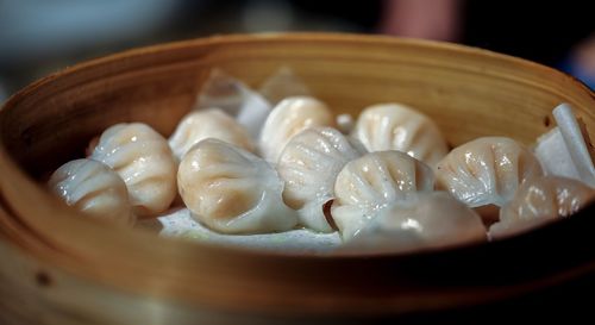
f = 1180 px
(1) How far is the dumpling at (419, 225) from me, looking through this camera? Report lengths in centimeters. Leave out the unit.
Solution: 45.7
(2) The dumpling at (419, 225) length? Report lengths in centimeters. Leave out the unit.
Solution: 5.5
